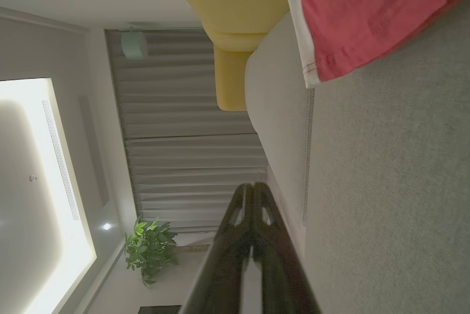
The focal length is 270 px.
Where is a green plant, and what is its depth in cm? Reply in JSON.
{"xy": [149, 249], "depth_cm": 335.5}
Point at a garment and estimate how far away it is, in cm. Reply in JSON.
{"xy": [369, 6], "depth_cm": 14.7}
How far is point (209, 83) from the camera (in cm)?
361.5
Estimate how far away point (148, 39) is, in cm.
338.9
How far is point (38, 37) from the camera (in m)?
2.539
